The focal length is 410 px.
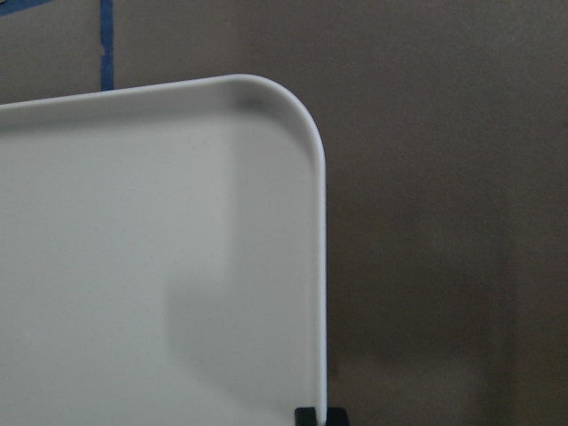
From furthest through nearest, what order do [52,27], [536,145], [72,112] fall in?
[52,27] → [72,112] → [536,145]

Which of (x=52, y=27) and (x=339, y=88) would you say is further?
(x=52, y=27)

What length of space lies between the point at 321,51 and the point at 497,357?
15.6cm

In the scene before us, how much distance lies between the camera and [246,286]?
18.3 centimetres

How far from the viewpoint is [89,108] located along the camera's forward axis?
21.0cm

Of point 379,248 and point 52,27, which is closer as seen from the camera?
point 379,248

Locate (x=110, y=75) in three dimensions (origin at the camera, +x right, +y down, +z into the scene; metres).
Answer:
(-0.104, -0.081, 0.244)

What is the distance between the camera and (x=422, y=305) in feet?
0.591

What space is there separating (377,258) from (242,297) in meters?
0.064

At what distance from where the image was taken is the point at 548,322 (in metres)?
0.163

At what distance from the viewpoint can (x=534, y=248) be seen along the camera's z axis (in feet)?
0.541

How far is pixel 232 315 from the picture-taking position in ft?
0.602

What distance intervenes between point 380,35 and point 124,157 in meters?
0.136

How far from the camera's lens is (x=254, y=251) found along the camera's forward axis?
183 mm

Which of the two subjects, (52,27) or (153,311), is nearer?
(153,311)

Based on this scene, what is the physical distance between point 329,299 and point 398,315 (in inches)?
1.26

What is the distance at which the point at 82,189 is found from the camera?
0.212 meters

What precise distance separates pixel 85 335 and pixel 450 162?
0.192 meters

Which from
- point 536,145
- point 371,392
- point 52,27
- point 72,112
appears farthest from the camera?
point 52,27

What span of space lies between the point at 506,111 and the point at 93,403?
0.759ft

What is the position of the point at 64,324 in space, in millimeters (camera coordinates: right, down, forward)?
(-113, 57, 209)

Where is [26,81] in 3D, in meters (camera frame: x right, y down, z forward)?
(-0.172, -0.087, 0.271)

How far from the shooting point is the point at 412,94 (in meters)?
0.183
